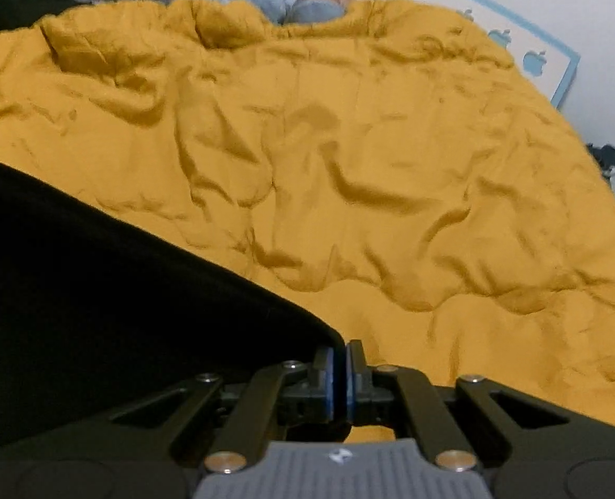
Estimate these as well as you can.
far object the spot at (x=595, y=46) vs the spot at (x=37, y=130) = spot at (x=595, y=46)
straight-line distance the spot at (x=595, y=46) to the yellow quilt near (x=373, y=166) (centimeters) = 155.6
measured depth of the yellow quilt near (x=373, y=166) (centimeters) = 40.7
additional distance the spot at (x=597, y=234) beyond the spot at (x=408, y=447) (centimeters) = 28.3
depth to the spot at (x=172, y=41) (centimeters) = 56.2
